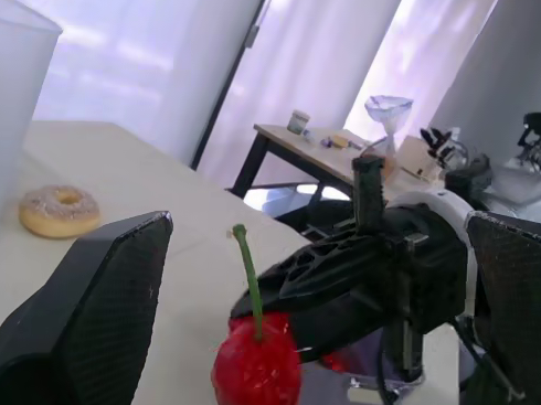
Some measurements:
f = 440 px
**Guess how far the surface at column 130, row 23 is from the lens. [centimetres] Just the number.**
98.4

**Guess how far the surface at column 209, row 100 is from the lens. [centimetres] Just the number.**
140.3

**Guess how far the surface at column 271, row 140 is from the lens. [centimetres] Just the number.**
148.0

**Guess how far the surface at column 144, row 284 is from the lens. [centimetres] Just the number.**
8.2

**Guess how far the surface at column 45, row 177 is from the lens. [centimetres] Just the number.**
58.6

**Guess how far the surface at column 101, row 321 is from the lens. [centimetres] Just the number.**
6.5

